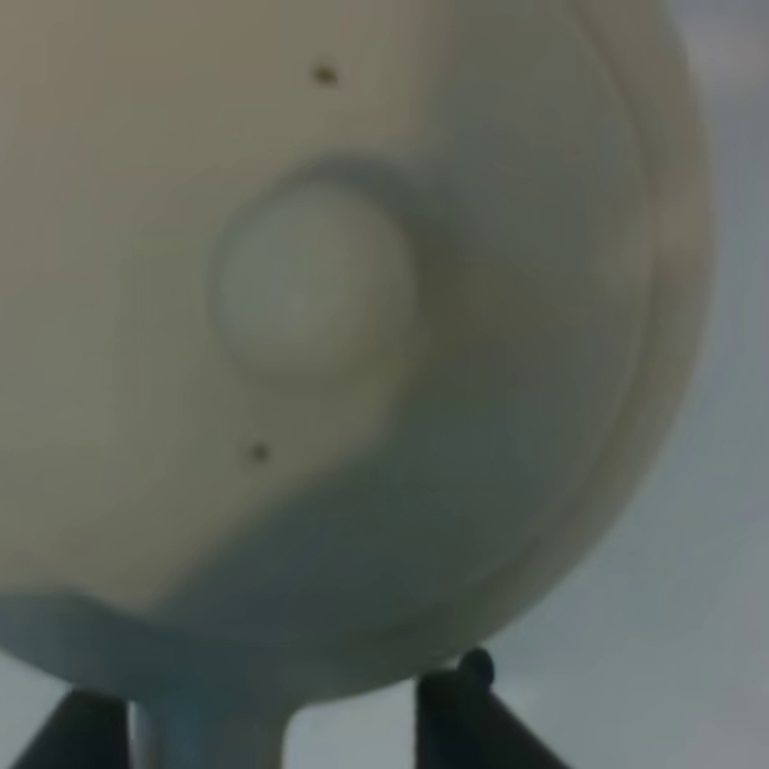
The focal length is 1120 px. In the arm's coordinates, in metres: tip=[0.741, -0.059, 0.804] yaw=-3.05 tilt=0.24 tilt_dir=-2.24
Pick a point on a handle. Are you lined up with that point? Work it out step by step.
Handle: at (206, 758)
Going straight down, the gripper lands at: (247, 725)
Error right in the image ≈ -0.007 m
Error up in the image ≈ 0.003 m
Image right, in the arm's axes = (cos(yaw), sin(yaw)) = (cos(-3.05), sin(-3.05)) = (-0.996, -0.091)
Image up, in the arm's axes = (-sin(yaw), cos(yaw)) = (0.091, -0.996)
Move = error right × image right + error up × image up = -0.007 × (-0.996, -0.091) + 0.003 × (0.091, -0.996) = (0.007, -0.002) m
Goal = tip + move = (0.741, -0.059) + (0.007, -0.002) = (0.748, -0.061) m
Distance to move = √(0.007² + (-0.002)²) = 0.007 m
Lined up (within 0.02 m)? 0.007 < 0.02, so yes
